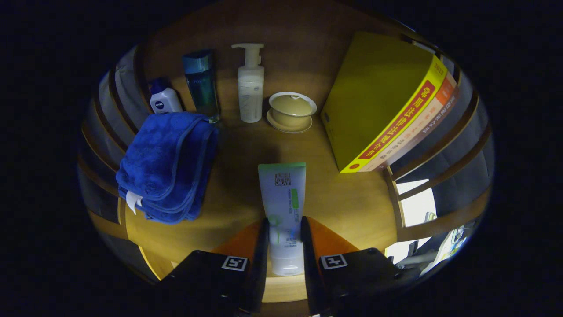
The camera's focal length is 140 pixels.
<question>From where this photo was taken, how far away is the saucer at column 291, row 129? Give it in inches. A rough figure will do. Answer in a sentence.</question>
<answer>The saucer at column 291, row 129 appears at a camera distance of 10 in.</answer>
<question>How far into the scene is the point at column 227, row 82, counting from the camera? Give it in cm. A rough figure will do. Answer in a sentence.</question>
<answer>The camera is separated from the point at column 227, row 82 by 21 cm.</answer>
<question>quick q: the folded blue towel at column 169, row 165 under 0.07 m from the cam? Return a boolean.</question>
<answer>False</answer>
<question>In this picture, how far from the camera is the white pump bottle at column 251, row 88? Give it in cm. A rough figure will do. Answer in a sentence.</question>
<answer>From the viewpoint of this photo, the white pump bottle at column 251, row 88 is 20 cm away.</answer>
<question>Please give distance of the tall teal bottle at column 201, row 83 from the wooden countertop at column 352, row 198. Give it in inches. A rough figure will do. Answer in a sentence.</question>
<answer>Going straight from the tall teal bottle at column 201, row 83 to the wooden countertop at column 352, row 198 covers 13 in.</answer>
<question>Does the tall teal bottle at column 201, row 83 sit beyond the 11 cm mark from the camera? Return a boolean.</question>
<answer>True</answer>
